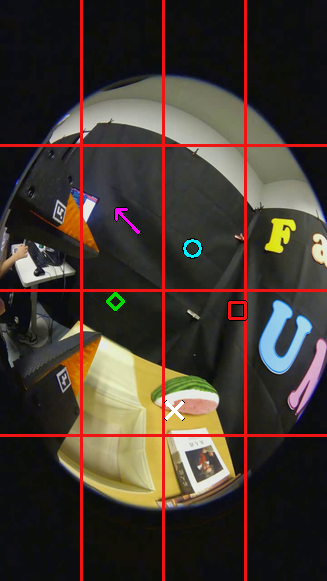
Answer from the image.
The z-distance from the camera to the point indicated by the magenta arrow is 85.4cm.
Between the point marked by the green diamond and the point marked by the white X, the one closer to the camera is the point marked by the white X.
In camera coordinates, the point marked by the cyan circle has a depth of 95.6cm.
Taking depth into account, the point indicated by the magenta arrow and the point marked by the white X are 116.1cm apart.
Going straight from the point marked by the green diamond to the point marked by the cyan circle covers 70.7cm.
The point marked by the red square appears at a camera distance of 79.0cm.
